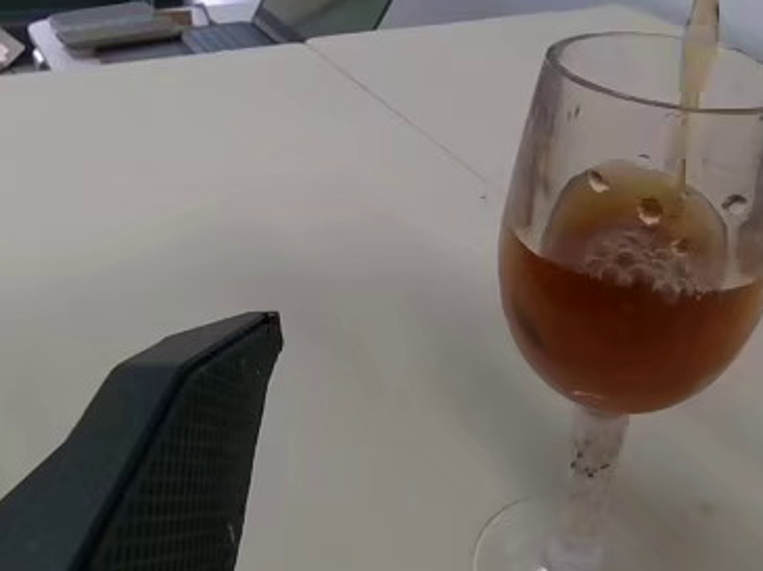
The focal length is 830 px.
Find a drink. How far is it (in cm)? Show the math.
Pixel: (626, 312)
Edges: (554, 211), (708, 382)
Span in pixels = √((708 − 554)² + (382 − 211)²) = 230 px
True span ≈ 5.6 cm
Distance = focal length × true span / span in pixels = 830 × 5.6 / 230 = 20.2 cm
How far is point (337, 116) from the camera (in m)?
0.607
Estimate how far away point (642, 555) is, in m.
0.281
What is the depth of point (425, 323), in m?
0.388
